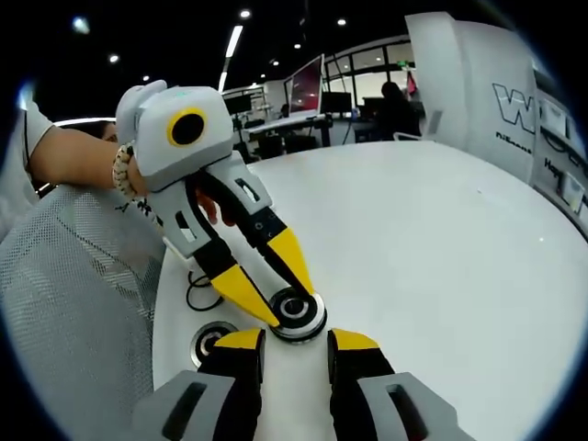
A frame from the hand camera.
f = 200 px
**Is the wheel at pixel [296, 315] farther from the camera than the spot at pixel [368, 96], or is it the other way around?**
the spot at pixel [368, 96]

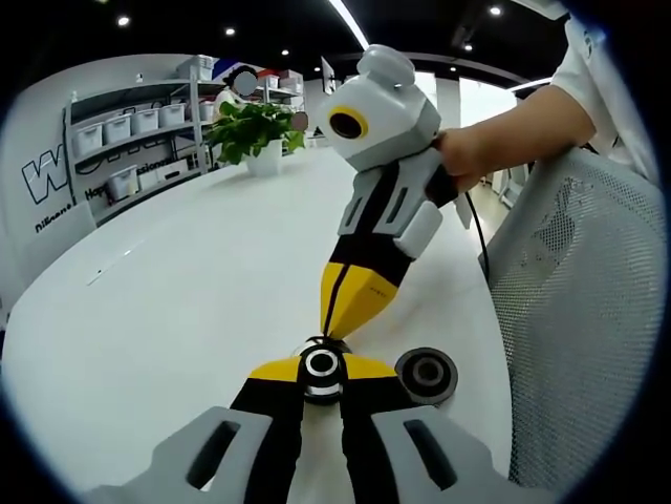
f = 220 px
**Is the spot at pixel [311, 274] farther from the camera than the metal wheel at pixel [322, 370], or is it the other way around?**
the spot at pixel [311, 274]

